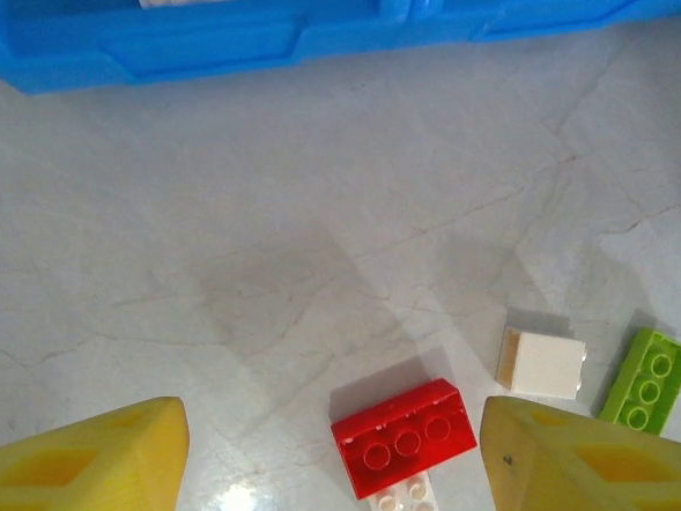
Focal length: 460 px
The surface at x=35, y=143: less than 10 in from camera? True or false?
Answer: true
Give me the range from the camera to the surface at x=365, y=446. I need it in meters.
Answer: 0.214 m
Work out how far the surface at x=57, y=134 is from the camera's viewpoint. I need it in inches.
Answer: 7.9 in
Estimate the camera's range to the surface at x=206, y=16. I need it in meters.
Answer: 0.160 m
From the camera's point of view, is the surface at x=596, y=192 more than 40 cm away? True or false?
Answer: false
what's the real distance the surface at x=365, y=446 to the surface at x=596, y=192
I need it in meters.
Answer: 0.185 m
